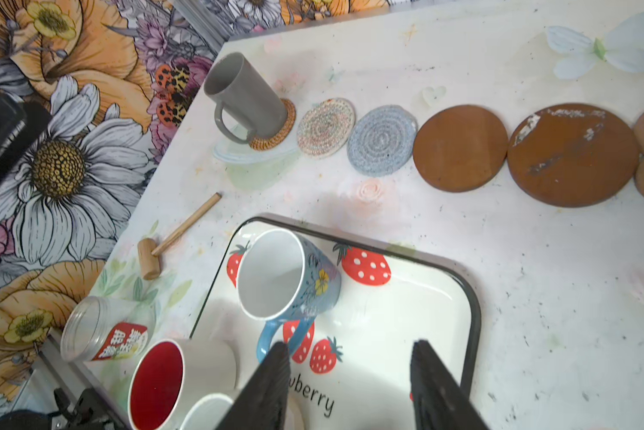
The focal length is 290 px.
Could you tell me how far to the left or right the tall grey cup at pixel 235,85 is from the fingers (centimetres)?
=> It's 16.2 cm to the left.
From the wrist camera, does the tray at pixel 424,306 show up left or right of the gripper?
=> From what I can see, right.
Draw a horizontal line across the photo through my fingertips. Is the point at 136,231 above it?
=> Yes.
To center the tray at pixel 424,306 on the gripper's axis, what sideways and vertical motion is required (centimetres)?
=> Move the gripper 8.2 cm to the right and 15.0 cm down.
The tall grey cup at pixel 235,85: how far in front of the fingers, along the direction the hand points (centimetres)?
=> About 38.4 cm along the axis.
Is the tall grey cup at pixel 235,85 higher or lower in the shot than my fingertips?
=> In the shot, the tall grey cup at pixel 235,85 appears higher than the fingertips.
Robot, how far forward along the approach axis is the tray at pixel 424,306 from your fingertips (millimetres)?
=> Still 158 mm.
